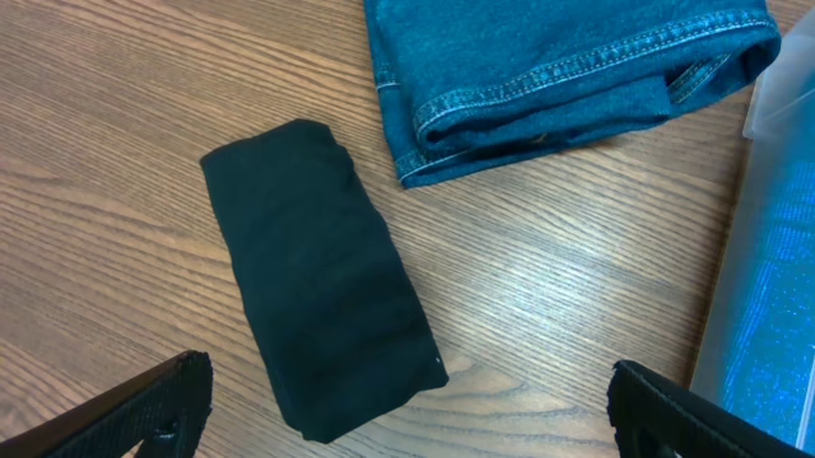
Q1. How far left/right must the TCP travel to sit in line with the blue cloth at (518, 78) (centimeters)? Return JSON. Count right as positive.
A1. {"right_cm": 5.8}

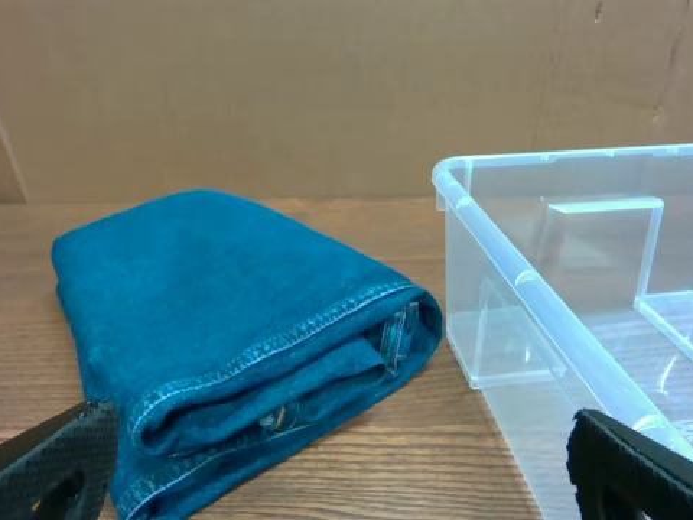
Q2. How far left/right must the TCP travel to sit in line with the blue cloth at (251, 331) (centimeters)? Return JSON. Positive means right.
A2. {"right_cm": -5.4}

